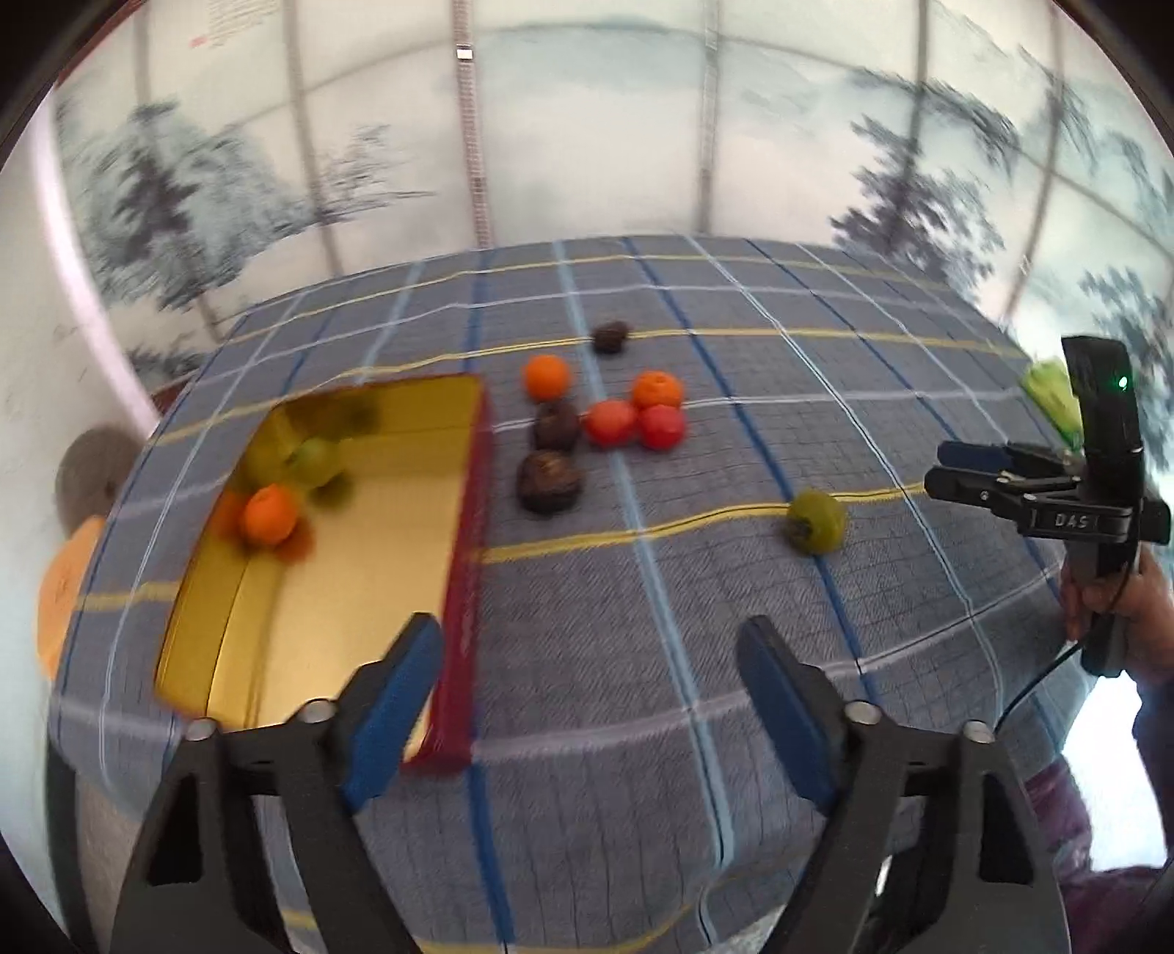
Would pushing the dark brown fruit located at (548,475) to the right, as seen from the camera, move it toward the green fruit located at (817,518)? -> Yes.
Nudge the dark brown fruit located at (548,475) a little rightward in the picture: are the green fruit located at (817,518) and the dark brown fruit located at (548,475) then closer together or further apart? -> Closer together.
